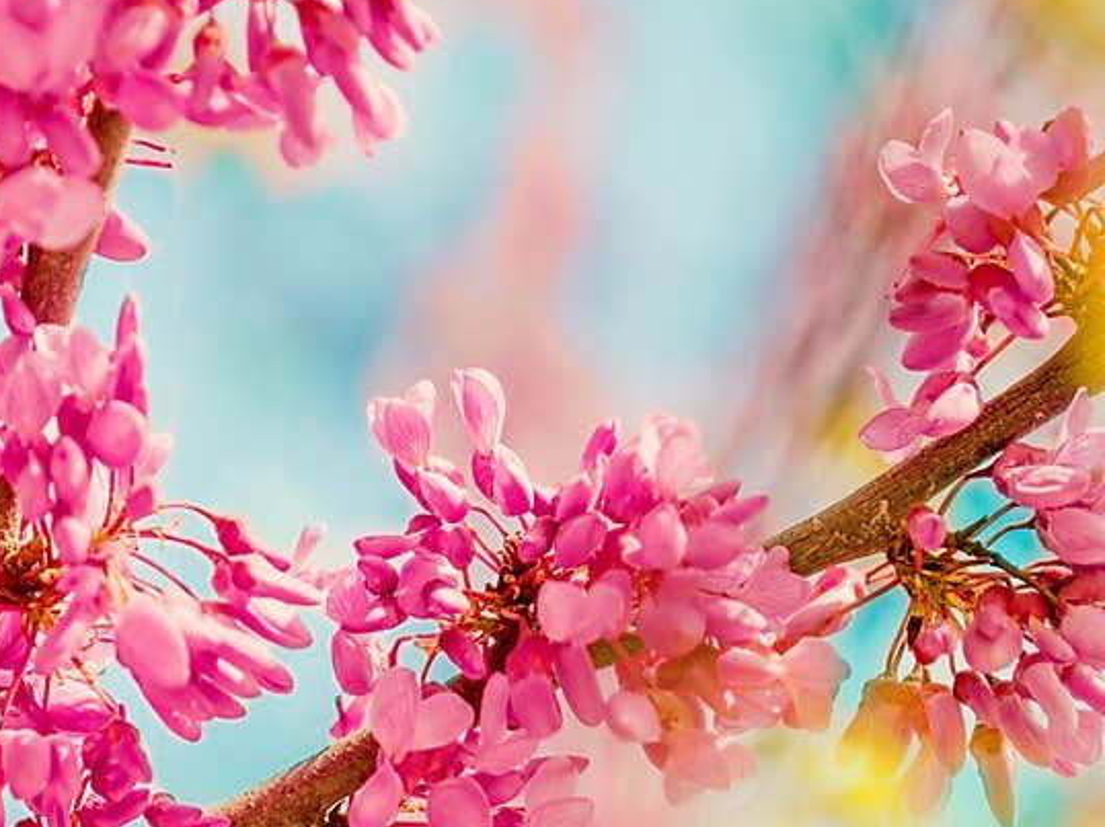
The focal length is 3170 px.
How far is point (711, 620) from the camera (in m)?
0.345
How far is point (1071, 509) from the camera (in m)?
0.354
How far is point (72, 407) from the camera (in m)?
0.340
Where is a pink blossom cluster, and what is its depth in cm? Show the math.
Location: (590, 592)
Opposite edges: (360, 538), (841, 678)
Size in the image = sqrt((841 - 360)^2 + (678 - 538)^2) = 501 px
Actual size: about 5.5 cm
Depth = focal length * actual size / size in the image = 3170 * 5.5 / 501 = 34.8 cm
